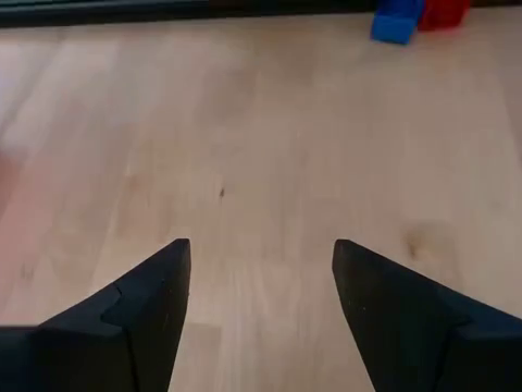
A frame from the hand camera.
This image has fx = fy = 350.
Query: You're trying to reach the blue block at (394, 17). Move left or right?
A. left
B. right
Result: B.
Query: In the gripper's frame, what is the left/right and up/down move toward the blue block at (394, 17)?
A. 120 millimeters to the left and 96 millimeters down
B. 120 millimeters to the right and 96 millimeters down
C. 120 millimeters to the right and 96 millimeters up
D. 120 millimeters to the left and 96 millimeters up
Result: C.
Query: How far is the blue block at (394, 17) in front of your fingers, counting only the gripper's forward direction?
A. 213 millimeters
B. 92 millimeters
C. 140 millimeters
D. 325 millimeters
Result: A.
